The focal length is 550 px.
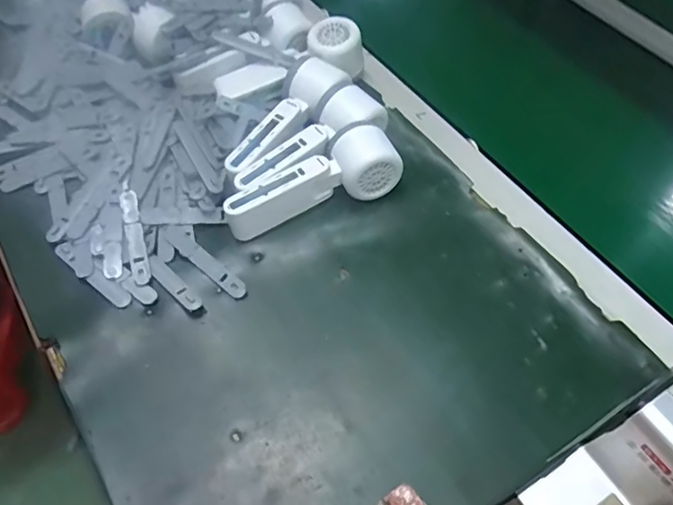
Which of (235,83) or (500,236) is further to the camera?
(235,83)

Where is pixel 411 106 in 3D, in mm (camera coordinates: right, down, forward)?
(85, -164, 615)

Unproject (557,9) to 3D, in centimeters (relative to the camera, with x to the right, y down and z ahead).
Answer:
(52.5, -57.8, 130.2)

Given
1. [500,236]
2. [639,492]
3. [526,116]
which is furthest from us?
[526,116]

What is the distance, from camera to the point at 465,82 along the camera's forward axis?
1.464 m

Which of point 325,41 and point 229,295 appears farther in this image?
point 325,41

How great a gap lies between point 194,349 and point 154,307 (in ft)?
0.173

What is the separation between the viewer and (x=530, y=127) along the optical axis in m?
1.554

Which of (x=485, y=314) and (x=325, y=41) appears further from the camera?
(x=325, y=41)

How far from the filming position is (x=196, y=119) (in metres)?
0.538

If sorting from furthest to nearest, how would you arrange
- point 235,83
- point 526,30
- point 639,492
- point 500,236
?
point 526,30 > point 235,83 > point 500,236 > point 639,492

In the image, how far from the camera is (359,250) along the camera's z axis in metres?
0.498

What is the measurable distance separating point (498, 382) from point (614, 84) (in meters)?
1.305

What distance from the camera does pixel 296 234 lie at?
0.504 metres

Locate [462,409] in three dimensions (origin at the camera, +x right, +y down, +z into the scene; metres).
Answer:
(0.098, 0.123, 0.428)

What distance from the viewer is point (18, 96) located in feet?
1.914

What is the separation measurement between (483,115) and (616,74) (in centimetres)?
34.7

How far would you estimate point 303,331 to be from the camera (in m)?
0.457

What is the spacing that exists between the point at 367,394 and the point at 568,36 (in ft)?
4.099

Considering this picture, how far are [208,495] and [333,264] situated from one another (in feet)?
0.685

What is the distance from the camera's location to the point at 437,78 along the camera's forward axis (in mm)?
1457

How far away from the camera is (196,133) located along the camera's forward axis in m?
0.532

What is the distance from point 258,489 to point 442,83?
4.244ft
